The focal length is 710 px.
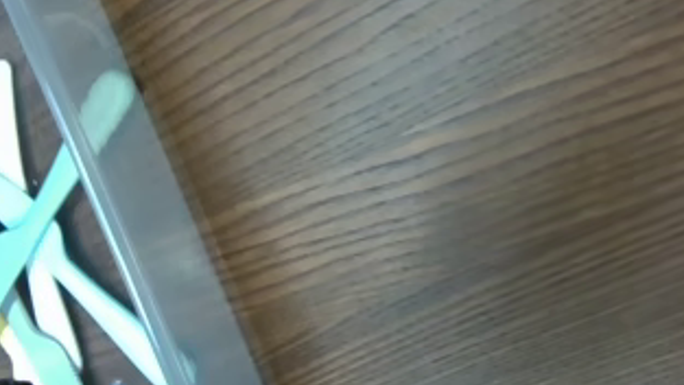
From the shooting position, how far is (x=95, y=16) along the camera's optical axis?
13.84 inches

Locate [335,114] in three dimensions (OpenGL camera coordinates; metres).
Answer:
(-0.003, 0.038, -0.350)

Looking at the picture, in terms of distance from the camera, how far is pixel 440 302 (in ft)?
1.156

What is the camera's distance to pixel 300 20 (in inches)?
13.65

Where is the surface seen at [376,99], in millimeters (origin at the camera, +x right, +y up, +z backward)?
(17, 45, -345)

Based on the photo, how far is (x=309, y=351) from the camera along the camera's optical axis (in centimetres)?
37.0

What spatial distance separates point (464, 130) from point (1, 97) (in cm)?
24.4

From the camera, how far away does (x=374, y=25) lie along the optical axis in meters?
0.340

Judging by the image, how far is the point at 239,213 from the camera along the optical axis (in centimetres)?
36.7

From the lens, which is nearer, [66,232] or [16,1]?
[16,1]

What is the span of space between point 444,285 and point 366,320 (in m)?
0.044

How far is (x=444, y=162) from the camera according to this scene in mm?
342

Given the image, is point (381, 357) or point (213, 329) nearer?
point (213, 329)

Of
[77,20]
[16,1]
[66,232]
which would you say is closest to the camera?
[16,1]

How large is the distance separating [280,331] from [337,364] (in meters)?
0.034

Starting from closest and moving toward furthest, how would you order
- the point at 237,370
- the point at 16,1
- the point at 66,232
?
the point at 16,1
the point at 237,370
the point at 66,232

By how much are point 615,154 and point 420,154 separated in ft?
0.295

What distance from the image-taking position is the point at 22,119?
380mm

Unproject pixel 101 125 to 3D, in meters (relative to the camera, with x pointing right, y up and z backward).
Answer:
(-0.101, 0.028, -0.297)

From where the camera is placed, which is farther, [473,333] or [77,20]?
[473,333]

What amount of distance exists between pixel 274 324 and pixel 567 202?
0.159m

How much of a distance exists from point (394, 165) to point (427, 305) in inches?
2.80

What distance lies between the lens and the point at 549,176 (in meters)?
0.333
